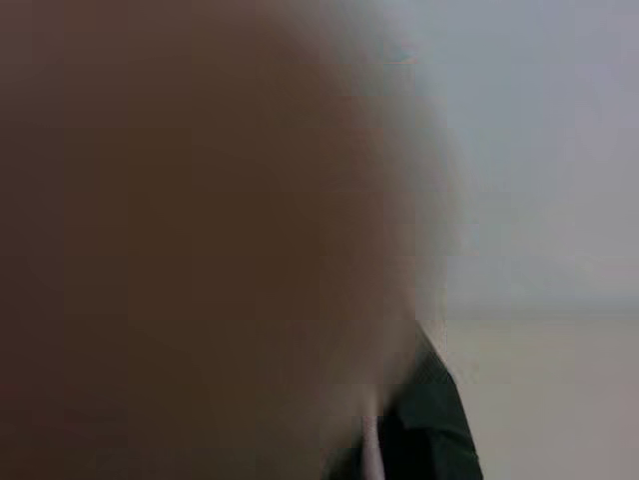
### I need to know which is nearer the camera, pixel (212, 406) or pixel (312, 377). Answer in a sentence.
It's pixel (312, 377).

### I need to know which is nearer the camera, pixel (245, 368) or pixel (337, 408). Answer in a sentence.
It's pixel (337, 408).

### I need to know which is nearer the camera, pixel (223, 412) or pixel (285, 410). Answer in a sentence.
It's pixel (285, 410).

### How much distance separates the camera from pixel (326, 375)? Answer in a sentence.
That's 11.7 cm.

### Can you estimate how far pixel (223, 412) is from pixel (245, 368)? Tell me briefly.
Roughly 1.7 cm.

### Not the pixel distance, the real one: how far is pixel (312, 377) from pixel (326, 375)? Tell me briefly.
0.5 cm or so.

